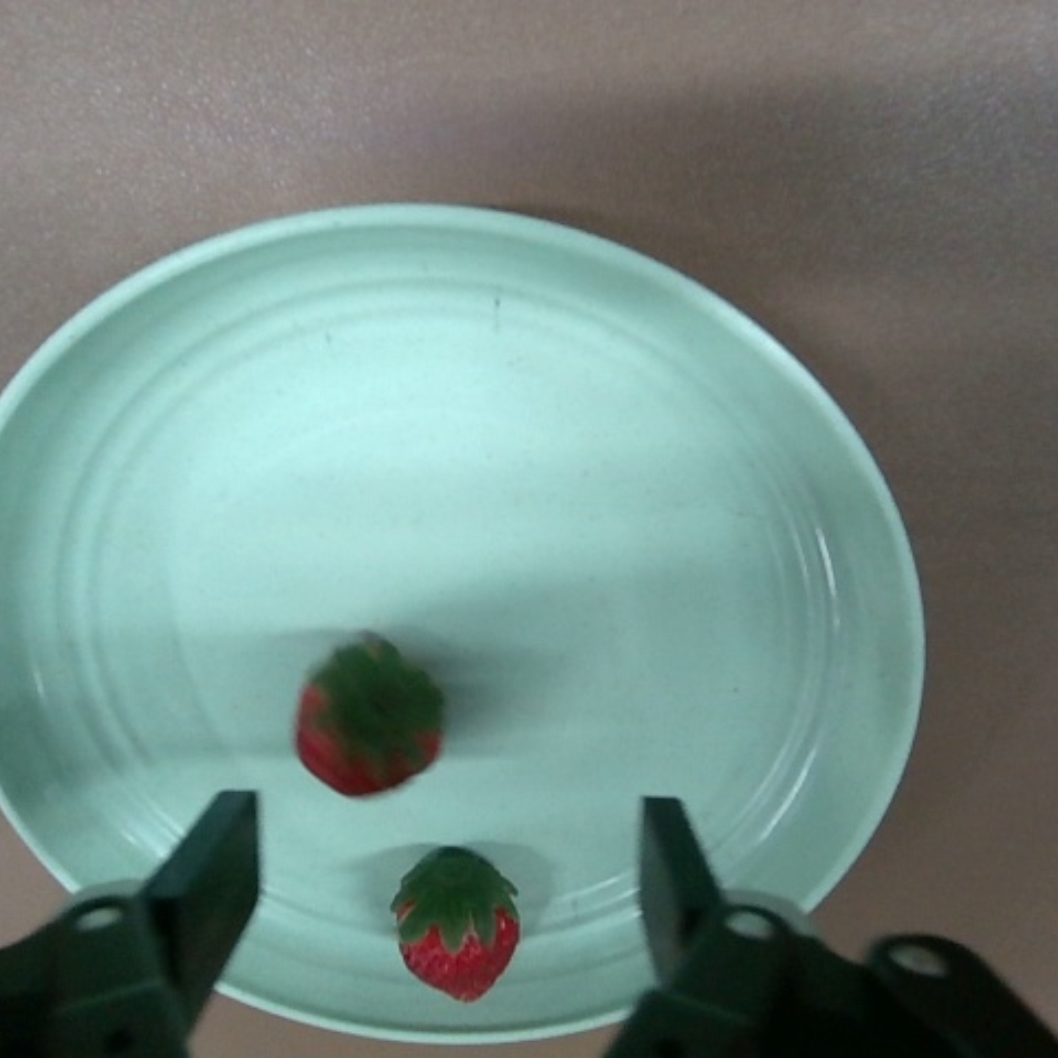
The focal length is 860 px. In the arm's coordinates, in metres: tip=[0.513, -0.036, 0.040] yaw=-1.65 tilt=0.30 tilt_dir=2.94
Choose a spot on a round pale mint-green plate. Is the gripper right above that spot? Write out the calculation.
Round pale mint-green plate: pixel (474, 435)
Going straight down, the gripper lands at: (465, 732)
Gap right in the picture ≈ 0.004 m
Gap up in the picture ≈ 0.073 m
Picture right, in the arm's axes = (cos(yaw), sin(yaw)) = (cos(-1.65), sin(-1.65)) = (-0.079, -0.997)
Picture up, in the arm's axes = (-sin(yaw), cos(yaw)) = (0.997, -0.079)
Move = gap right * picture right + gap up * picture up = 0.004 * (-0.079, -0.997) + 0.073 * (0.997, -0.079) = (0.072, -0.010) m
Goal = tip + move = (0.513, -0.036) + (0.072, -0.010) = (0.585, -0.046) m
Length of the move = sqrt(0.072^2 + (-0.010)^2) = 0.073 m
Lined up (within 0.02 m)? 0.073 >= 0.02, so no
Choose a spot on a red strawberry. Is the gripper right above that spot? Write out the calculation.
Red strawberry: pixel (459, 920)
Going straight down, the gripper lands at: (465, 732)
Gap right in the picture ≈ -0.002 m
Gap up in the picture ≈ -0.040 m
Picture right, in the arm's axes = (cos(yaw), sin(yaw)) = (cos(-1.65), sin(-1.65)) = (-0.079, -0.997)
Picture up, in the arm's axes = (-sin(yaw), cos(yaw)) = (0.997, -0.079)
Move = gap right * picture right + gap up * picture up = -0.002 * (-0.079, -0.997) + (-0.040) * (0.997, -0.079) = (-0.040, 0.005) m
Goal = tip + move = (0.513, -0.036) + (-0.040, 0.005) = (0.473, -0.031) m
Length of the move = sqrt((-0.040)^2 + 0.005^2) = 0.040 m
Lined up (within 0.02 m)? 0.040 >= 0.02, so no
